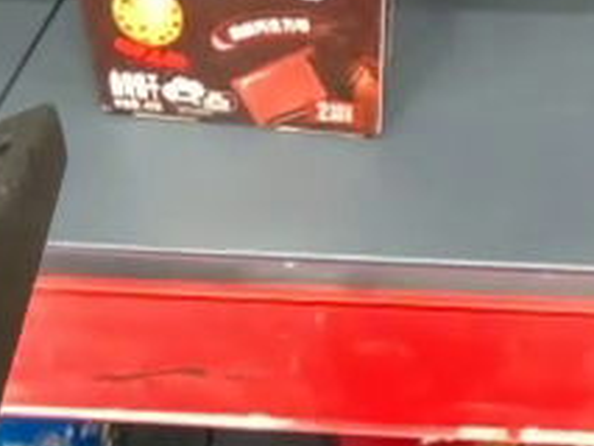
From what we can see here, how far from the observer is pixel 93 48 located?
28.8cm

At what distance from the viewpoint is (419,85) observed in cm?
31.1

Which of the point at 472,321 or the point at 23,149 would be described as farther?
the point at 472,321

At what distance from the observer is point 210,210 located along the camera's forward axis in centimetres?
26.7

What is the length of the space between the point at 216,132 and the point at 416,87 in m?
0.07

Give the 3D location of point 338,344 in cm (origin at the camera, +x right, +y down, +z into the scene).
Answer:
(1.1, 3.3, 25.2)

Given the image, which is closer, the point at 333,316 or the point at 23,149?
the point at 23,149

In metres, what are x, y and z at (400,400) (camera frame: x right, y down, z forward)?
(0.028, 0.049, 0.258)

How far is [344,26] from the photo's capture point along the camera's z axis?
26.8 cm

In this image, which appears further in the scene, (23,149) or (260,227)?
(260,227)

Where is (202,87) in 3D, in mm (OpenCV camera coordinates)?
(-31, -44, 290)

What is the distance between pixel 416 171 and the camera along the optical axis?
0.908 ft

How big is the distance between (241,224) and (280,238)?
13mm

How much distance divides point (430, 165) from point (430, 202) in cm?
1.7

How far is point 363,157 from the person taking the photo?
11.17 inches

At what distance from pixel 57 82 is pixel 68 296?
3.78 inches

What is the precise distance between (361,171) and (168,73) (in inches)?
2.71

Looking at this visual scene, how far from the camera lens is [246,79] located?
0.28 meters

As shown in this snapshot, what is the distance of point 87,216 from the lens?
0.879 feet

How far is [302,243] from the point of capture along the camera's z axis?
0.837 ft

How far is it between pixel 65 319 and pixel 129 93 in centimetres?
7.8
